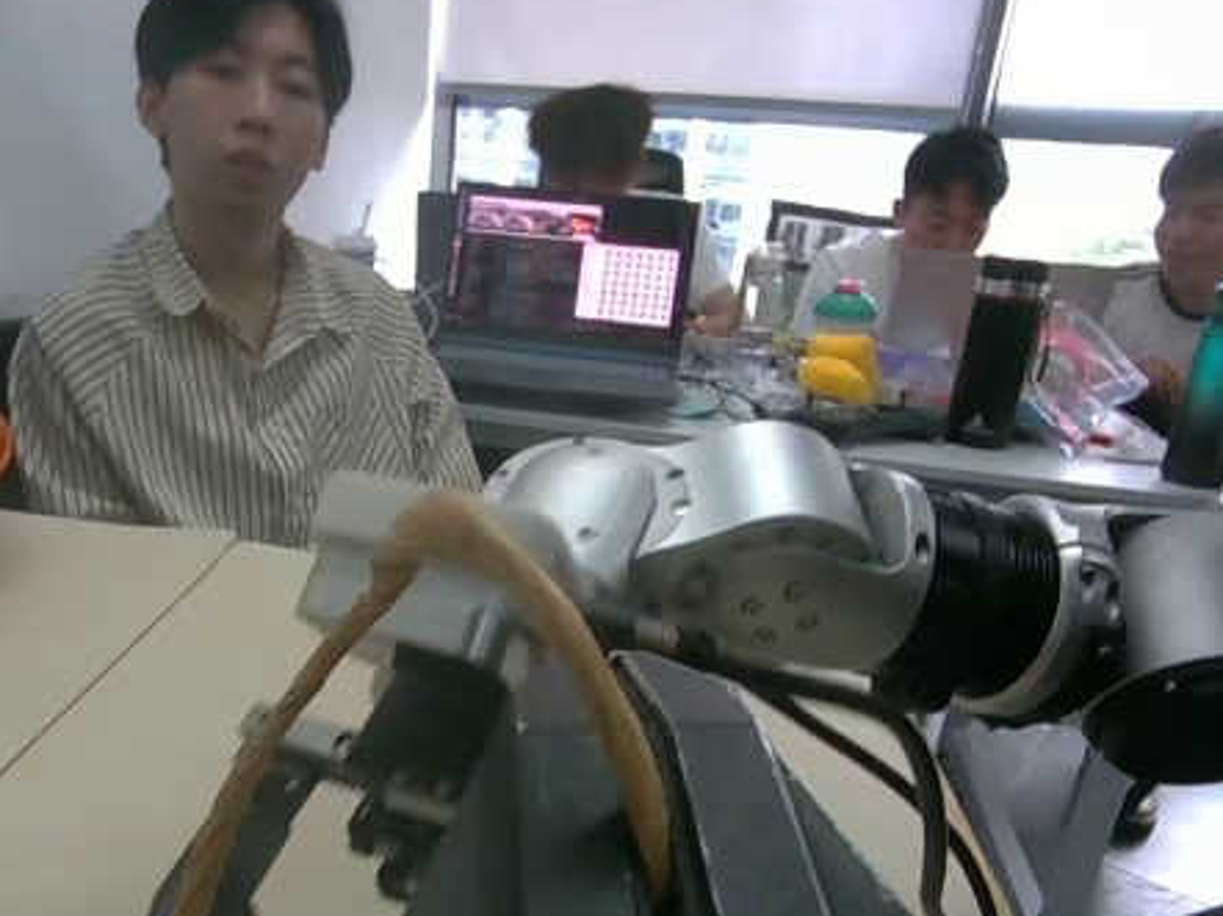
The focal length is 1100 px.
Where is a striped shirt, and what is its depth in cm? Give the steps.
Position in the image: (148, 416)
Endpoints: (19, 349), (455, 408)
Size in pixels = sqrt((455 - 19)**2 + (408 - 349)**2) = 440 px
Actual size ~ 39.0 cm
Distance from the camera = focal length * actual size / size in pixels = 1100 * 39.0 / 440 = 97.5 cm
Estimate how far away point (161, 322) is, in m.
0.90
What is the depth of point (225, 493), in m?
0.93
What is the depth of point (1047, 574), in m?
0.32
